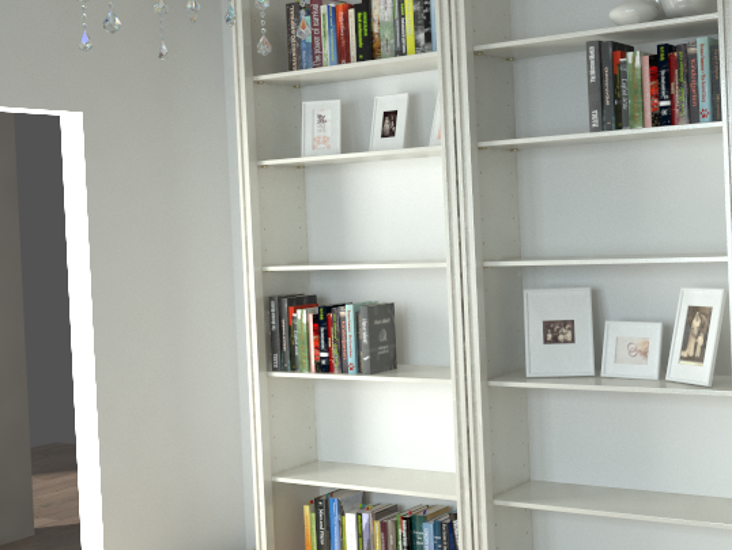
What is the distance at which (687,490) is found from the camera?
4.10m

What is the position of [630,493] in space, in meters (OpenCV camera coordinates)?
(0.91, 0.75, 4.15)

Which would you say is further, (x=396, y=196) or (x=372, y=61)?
(x=396, y=196)

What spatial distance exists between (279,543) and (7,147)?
268cm

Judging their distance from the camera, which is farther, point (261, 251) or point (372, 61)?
point (261, 251)

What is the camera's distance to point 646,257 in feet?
12.5

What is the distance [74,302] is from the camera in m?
4.56

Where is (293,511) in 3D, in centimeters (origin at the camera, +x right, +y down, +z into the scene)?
(-29, 94, 485)

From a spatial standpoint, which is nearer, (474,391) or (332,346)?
(474,391)

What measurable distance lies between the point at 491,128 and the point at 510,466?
3.93 ft

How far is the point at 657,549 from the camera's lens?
13.7 feet

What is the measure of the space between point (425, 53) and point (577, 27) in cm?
55

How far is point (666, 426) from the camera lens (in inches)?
163

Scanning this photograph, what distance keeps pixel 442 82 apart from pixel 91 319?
1579 millimetres

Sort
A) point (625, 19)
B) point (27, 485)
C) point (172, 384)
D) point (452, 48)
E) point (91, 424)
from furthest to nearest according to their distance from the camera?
point (27, 485) > point (172, 384) > point (91, 424) > point (452, 48) > point (625, 19)

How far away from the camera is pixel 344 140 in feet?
15.8

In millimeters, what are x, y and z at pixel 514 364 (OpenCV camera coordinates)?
(536, 320, 4350)

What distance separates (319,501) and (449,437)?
57 cm

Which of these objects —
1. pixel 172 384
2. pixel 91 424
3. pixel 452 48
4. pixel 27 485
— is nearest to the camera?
pixel 452 48

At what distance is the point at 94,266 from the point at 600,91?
6.48 ft

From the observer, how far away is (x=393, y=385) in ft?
15.6

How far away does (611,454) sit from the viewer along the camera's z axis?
4.25 metres

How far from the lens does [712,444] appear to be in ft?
13.3
